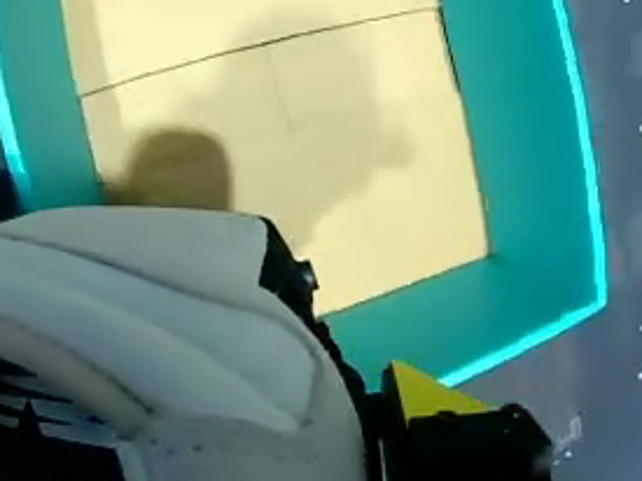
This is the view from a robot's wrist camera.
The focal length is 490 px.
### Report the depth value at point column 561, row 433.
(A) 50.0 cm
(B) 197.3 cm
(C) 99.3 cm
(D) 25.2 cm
A

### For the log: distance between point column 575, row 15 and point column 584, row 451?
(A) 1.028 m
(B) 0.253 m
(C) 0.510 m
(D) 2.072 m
C

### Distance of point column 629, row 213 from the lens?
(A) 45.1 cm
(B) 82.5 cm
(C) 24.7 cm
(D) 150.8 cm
A

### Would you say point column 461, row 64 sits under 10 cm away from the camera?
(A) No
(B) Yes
A

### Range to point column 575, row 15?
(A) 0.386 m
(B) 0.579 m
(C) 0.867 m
A

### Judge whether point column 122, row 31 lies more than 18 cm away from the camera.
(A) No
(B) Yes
B

